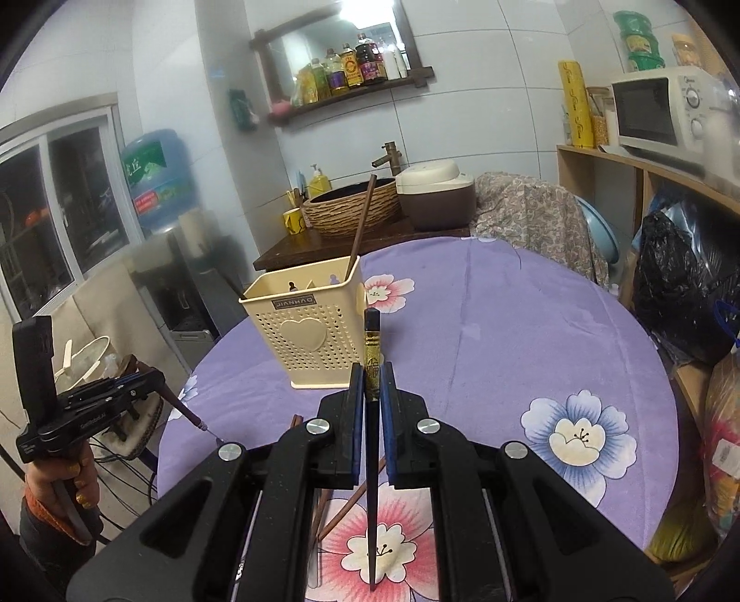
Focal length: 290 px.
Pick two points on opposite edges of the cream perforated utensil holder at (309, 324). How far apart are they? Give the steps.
Physical size ≈ 16.9 cm
Edge pixels: (296, 266), (319, 388)
Size in the image = √((319 − 296)² + (388 − 266)²) = 124 px
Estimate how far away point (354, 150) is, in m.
1.172
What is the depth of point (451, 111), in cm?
98.5
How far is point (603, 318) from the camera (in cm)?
32.3
